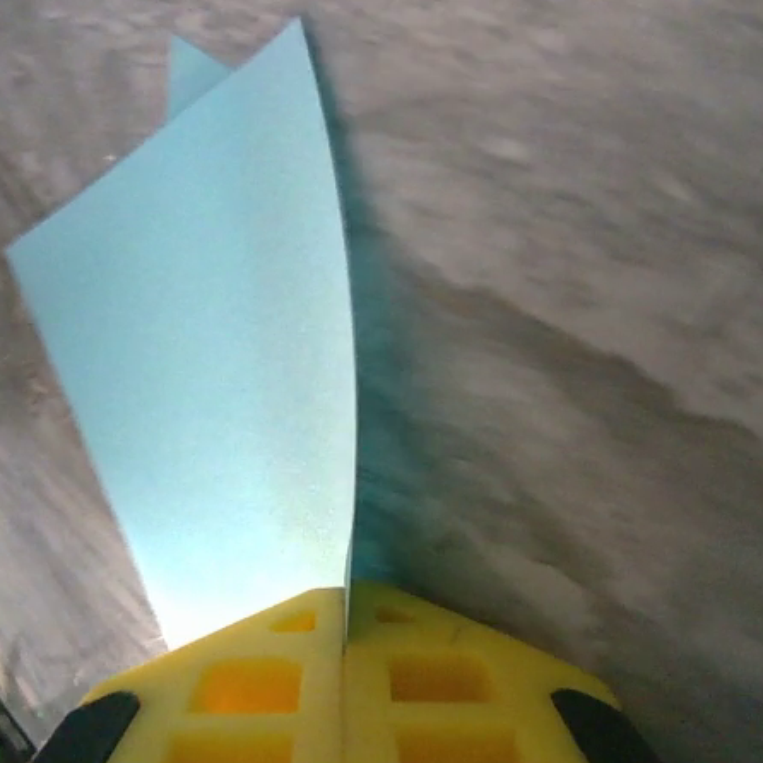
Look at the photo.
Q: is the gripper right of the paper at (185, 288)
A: Yep.
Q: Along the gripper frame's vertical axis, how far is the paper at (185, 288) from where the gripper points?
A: For the arm to point straight at the paper at (185, 288), its up/down shift in gripper coordinates is 3.8 centimetres up.
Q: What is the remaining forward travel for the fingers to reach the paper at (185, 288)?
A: In the gripper's forward direction, the gap from the tips to the paper at (185, 288) measures 3.0 centimetres.
